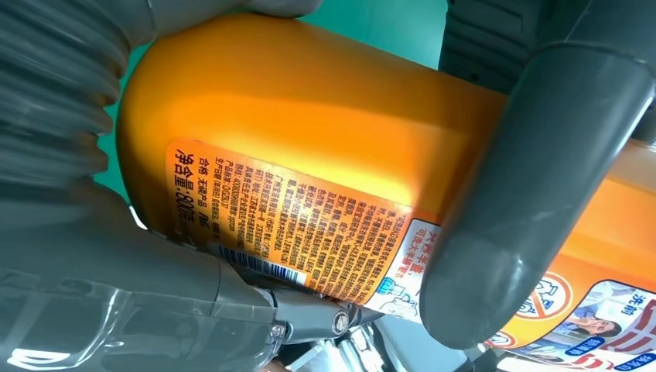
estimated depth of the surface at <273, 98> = 8.1 centimetres
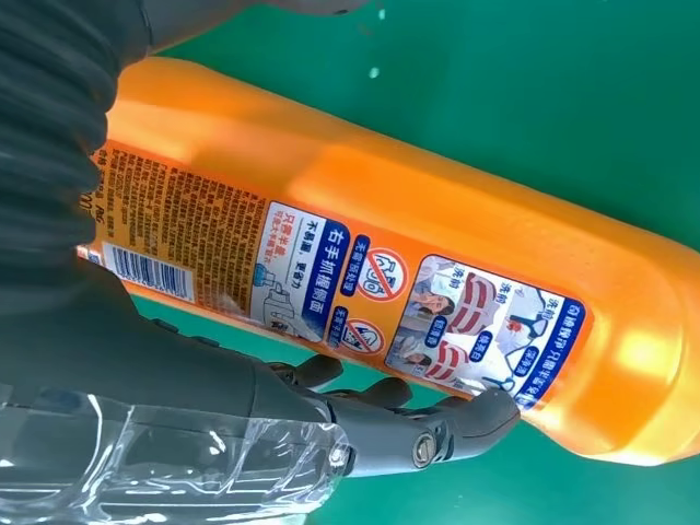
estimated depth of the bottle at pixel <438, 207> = 14.6 centimetres
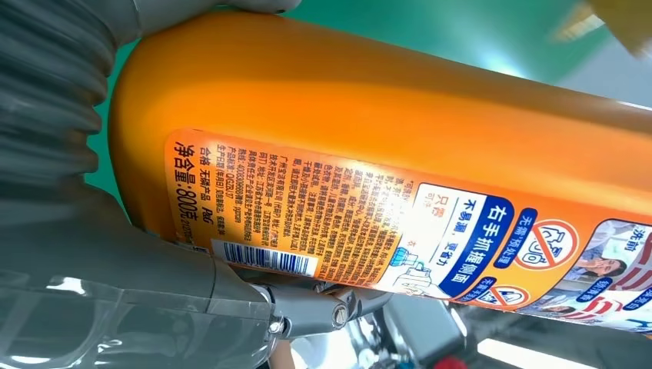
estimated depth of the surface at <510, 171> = 8.2 centimetres
